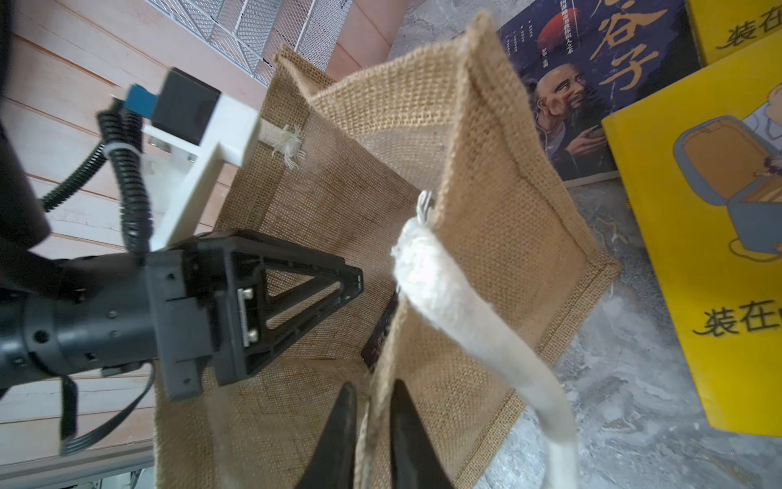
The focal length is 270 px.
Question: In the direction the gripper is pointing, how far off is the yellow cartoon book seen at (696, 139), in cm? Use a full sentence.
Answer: Along where the gripper points, the separation between its tips and the yellow cartoon book seen at (696, 139) is 13.6 cm.

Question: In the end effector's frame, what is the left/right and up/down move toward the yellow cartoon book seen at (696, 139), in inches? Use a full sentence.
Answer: To line the gripper up with the yellow cartoon book seen at (696, 139) in its own frame, it should move 8.6 in to the right and 2.4 in up.

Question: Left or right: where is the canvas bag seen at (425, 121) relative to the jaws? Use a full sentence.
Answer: To bring the tool in line with the canvas bag seen at (425, 121), nudge it right.

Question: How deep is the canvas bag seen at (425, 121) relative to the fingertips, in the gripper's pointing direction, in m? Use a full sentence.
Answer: The gripper's remaining advance to be level with the canvas bag seen at (425, 121) is 0.036 m.

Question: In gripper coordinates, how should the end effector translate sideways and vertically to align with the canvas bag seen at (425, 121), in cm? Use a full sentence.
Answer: The alignment correction needed for the canvas bag seen at (425, 121) in the gripper's own frame is 1.5 cm to the right and 8.0 cm up.

